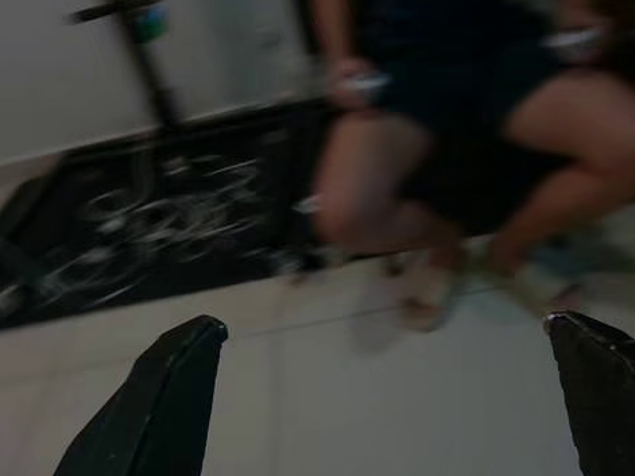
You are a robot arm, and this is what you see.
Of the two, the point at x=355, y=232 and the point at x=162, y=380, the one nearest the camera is the point at x=162, y=380.
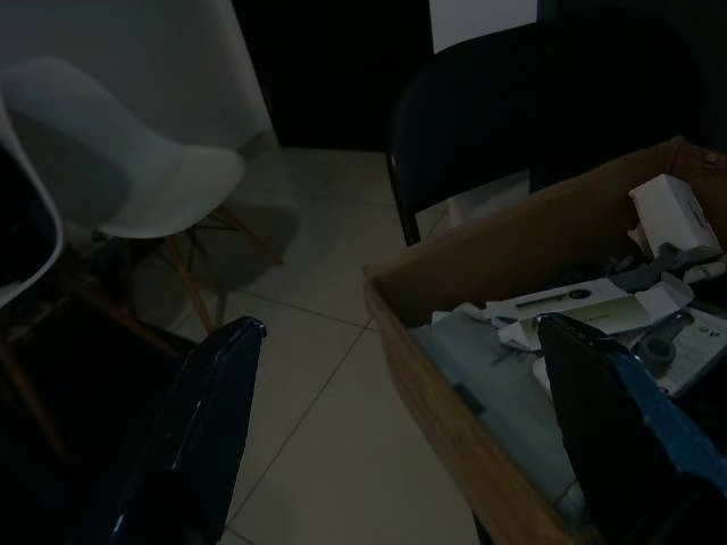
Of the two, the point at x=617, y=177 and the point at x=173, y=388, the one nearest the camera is the point at x=173, y=388.
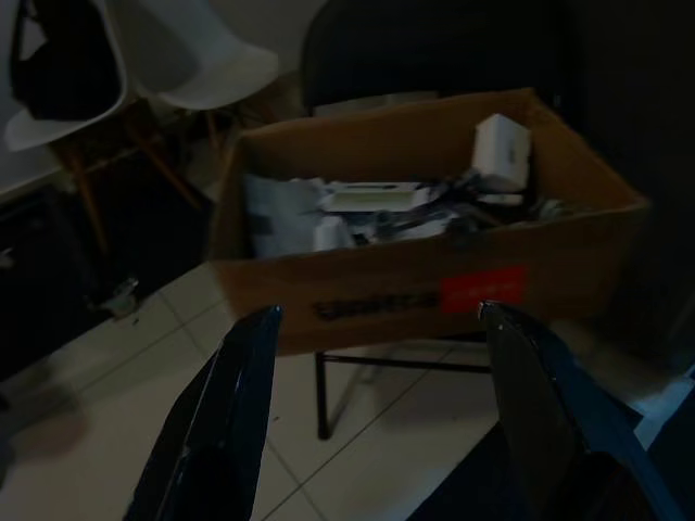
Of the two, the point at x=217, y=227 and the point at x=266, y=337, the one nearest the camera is the point at x=266, y=337.
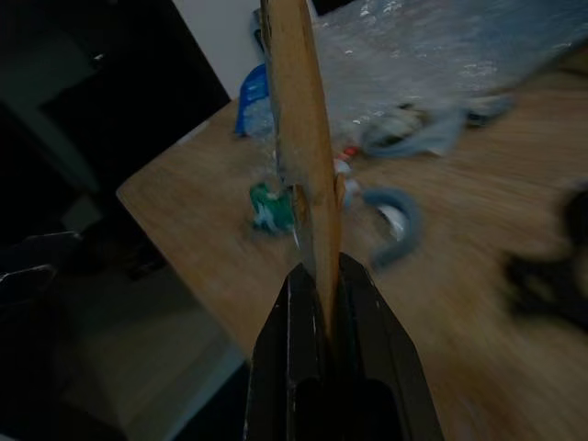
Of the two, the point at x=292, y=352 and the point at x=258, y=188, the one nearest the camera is the point at x=292, y=352.
